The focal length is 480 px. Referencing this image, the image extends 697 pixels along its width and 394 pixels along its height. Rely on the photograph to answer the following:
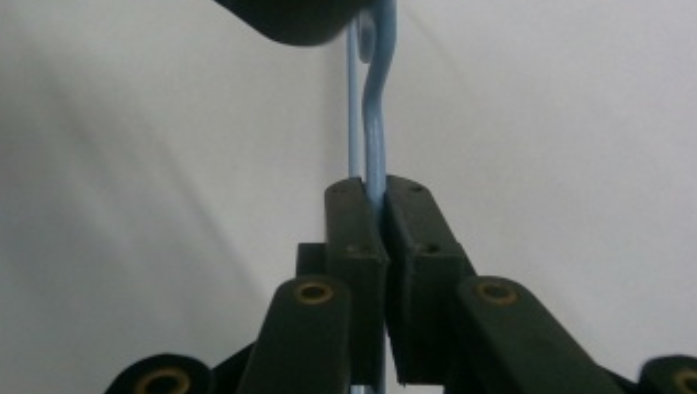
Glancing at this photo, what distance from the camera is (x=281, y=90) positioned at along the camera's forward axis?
0.237m

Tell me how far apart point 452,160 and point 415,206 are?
0.141 metres

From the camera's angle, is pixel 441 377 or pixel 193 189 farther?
pixel 193 189

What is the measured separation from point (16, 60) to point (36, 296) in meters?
0.122

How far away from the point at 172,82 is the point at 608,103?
0.222m

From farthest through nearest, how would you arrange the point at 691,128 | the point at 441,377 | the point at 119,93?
the point at 691,128 > the point at 119,93 > the point at 441,377

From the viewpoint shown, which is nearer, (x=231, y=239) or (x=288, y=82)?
(x=231, y=239)

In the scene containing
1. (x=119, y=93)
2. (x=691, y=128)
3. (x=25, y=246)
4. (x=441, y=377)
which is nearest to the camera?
(x=441, y=377)

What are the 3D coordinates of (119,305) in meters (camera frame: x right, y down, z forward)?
(-0.094, 0.045, 0.192)

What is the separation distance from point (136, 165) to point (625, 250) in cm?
22.6

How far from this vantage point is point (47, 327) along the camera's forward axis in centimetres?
18.6

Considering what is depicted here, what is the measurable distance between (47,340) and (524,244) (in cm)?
20.5

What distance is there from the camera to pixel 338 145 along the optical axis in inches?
8.98

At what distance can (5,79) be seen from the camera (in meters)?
0.224

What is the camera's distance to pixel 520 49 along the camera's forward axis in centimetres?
26.0

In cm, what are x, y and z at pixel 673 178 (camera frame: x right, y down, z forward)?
(15.7, -0.9, 23.6)

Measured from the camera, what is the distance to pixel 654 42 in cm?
27.0

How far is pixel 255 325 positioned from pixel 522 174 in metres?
0.141

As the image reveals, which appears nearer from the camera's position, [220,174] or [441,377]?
[441,377]

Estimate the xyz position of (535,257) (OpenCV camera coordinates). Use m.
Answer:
(0.083, 0.027, 0.215)

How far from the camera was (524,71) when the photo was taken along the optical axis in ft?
0.835

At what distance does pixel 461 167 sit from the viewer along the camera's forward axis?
0.229 meters

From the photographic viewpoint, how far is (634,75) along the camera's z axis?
0.851 feet
